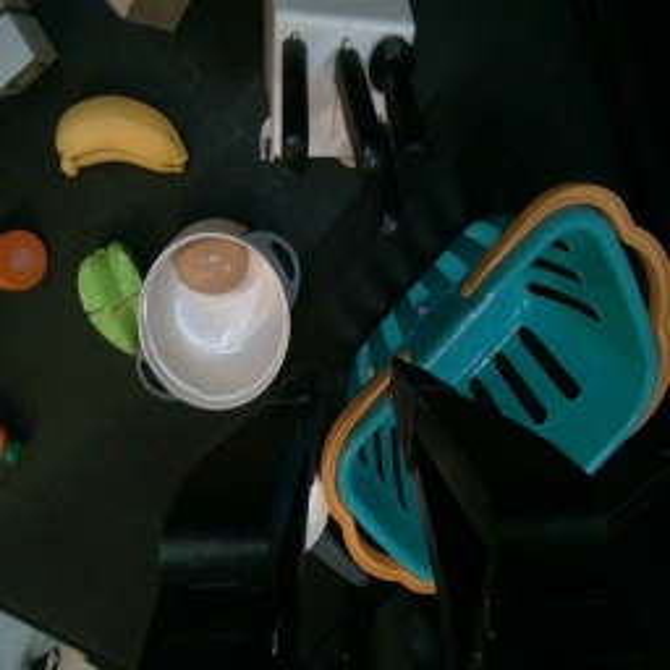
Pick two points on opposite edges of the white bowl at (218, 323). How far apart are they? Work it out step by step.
Physical span ≈ 11.4 cm
Opposite edges: (139, 302), (288, 327)
Span in the image = √((288 − 139)² + (327 − 302)²) = 151 px
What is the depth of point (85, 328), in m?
0.361
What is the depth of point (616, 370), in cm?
32.8
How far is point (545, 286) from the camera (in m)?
0.386
